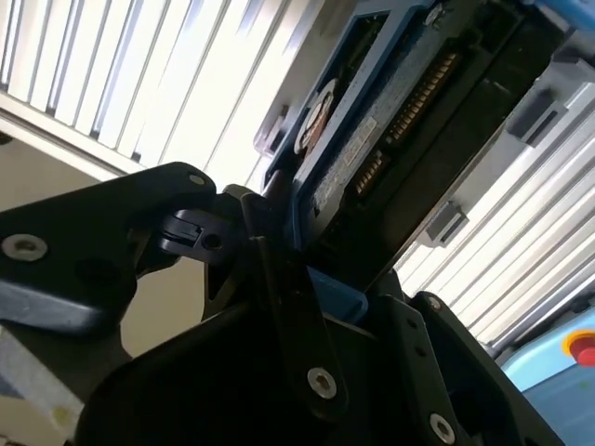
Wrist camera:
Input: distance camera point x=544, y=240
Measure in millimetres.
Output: 363 mm
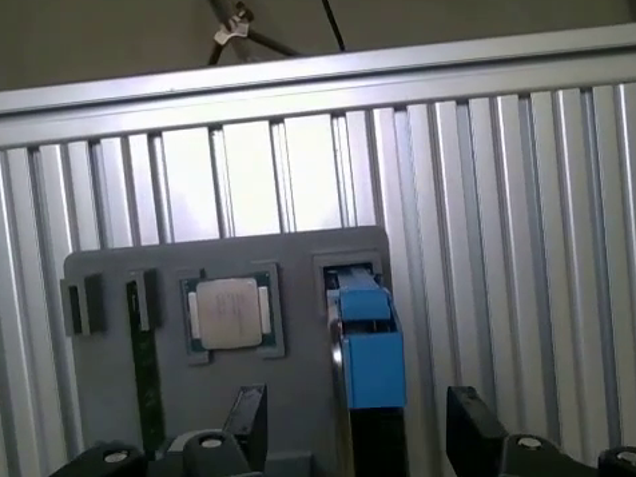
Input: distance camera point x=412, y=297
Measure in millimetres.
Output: 332 mm
